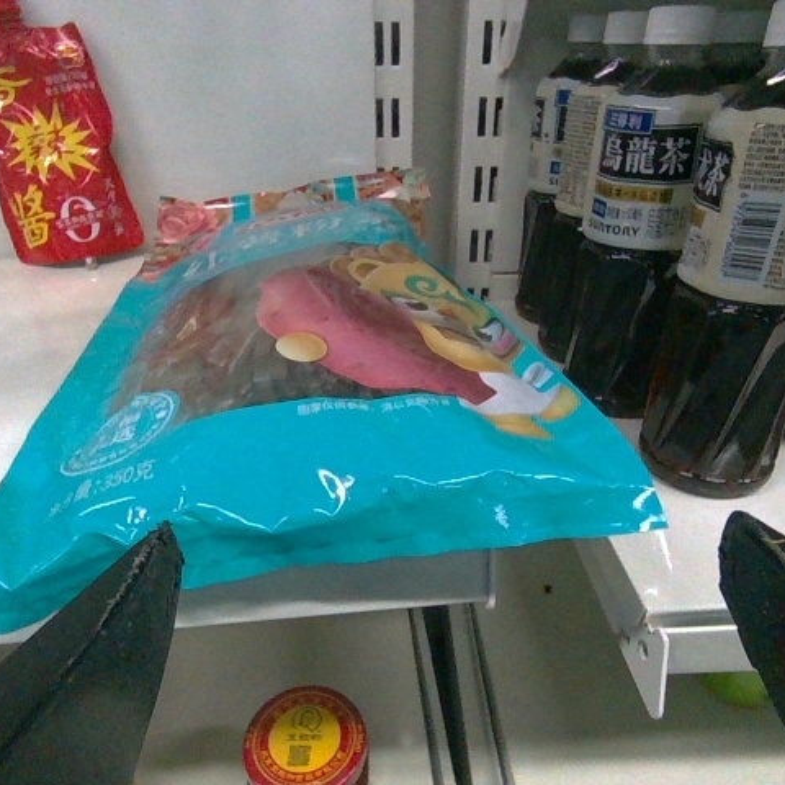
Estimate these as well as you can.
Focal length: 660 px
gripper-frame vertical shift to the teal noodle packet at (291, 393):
Down 3.9 cm
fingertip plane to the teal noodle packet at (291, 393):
12.1 cm
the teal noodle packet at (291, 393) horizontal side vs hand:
Left
